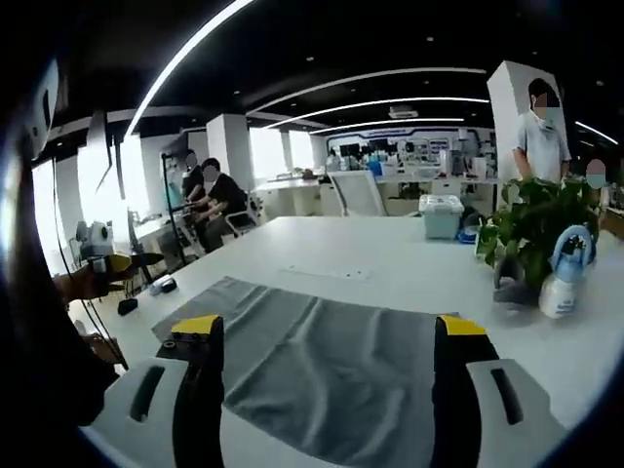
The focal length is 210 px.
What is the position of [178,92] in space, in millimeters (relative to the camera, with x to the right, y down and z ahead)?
(-2493, -2319, 2289)

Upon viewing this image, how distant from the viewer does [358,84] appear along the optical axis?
3.569 metres

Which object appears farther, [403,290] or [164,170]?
[164,170]

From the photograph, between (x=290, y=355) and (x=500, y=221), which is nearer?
(x=290, y=355)

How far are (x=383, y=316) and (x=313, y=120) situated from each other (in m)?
6.410

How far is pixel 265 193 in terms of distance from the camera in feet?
11.436

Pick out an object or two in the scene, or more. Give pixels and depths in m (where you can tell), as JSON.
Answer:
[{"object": "spray bottle", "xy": [564, 278]}, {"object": "potted green plant", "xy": [531, 229]}, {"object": "paper strip", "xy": [328, 274], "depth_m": 0.605}, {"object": "pale storage box", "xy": [441, 214], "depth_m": 0.678}]

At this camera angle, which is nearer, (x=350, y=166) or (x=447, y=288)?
(x=447, y=288)

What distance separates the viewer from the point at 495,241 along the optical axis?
0.416 m

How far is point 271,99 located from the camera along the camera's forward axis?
3.781 metres

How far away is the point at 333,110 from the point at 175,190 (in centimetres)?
497.8

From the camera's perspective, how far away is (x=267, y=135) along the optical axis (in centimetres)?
545.1

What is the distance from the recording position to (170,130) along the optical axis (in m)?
3.445

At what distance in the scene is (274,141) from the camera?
571.9cm

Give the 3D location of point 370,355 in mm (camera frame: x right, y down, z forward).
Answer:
(83, 227, 307)

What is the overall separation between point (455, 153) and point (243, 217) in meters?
3.327

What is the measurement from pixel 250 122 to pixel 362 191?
4942mm

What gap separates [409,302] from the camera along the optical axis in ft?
1.400
